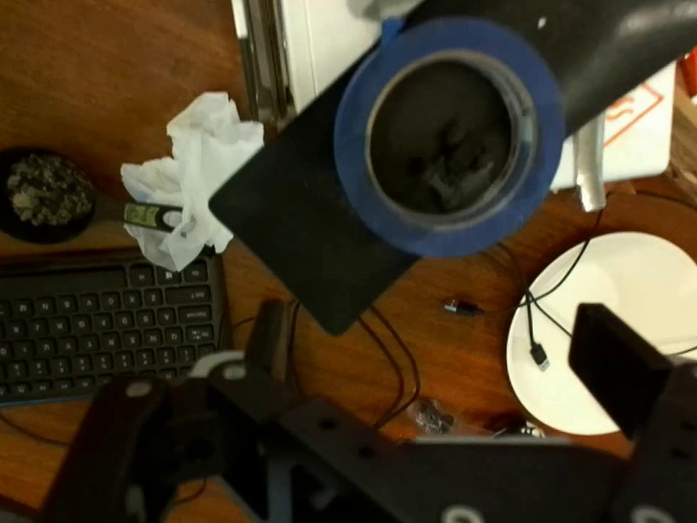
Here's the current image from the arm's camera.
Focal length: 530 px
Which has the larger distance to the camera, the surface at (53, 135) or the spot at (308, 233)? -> surface at (53, 135)
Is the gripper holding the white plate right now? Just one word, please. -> No
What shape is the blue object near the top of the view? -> A round ring
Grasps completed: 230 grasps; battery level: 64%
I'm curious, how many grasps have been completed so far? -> So far, 230 grasps have been completed.
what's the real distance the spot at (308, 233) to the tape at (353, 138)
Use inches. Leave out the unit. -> 2.2
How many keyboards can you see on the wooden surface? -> Just one
